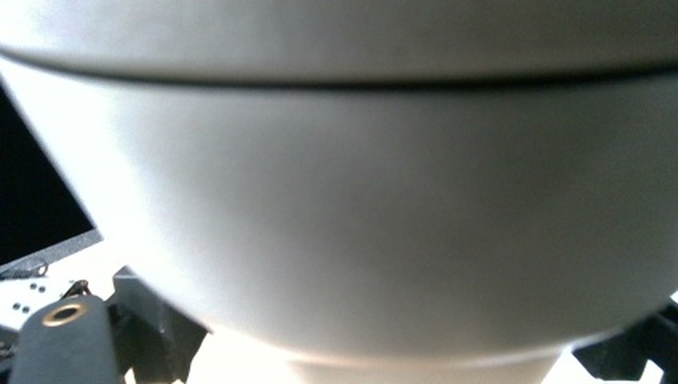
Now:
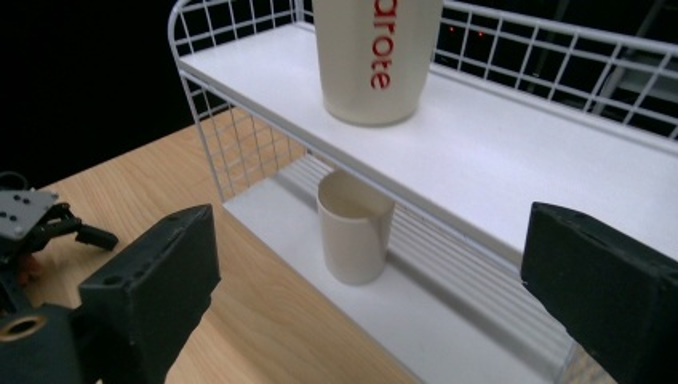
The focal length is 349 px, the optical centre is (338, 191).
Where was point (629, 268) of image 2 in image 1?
on the gripper
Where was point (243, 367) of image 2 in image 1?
out of view
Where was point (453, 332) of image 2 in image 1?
out of view
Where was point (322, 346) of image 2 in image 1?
out of view
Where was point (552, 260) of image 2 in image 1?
on the gripper
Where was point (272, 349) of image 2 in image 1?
out of view
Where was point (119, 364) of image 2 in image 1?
on the gripper
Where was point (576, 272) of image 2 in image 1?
on the gripper
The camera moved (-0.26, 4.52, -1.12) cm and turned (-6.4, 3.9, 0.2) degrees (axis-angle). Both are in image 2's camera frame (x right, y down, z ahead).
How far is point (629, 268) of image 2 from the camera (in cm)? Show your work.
Same point in image 1: it moves with the camera, so can't triangulate
Depth ≈ 6.3 cm
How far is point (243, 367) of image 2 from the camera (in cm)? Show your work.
Same point in image 1: out of view, so can't triangulate
Depth ≈ 31.2 cm
